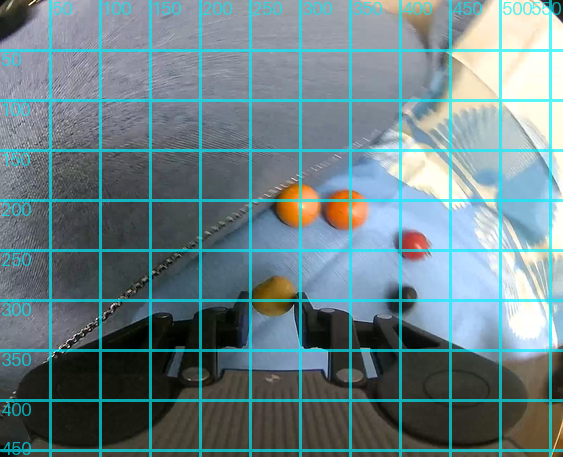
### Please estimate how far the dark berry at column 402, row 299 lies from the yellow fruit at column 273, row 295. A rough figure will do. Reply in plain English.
I'd say 139mm.

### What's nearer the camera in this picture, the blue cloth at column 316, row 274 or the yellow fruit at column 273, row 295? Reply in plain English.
The yellow fruit is in front.

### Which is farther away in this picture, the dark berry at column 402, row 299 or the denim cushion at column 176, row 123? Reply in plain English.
The dark berry is further.

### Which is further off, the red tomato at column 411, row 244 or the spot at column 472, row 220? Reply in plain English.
the spot at column 472, row 220

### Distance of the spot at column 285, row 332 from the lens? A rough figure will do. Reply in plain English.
The depth is 199mm.

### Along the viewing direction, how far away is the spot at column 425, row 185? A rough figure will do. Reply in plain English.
That's 327mm.

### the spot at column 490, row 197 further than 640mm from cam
No.

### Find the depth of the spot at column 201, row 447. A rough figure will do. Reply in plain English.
Roughly 37mm.

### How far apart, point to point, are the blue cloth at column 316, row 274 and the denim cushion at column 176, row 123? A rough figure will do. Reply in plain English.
approx 175mm

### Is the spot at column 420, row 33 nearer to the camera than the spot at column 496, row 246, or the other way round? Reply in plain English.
The spot at column 420, row 33, I think.

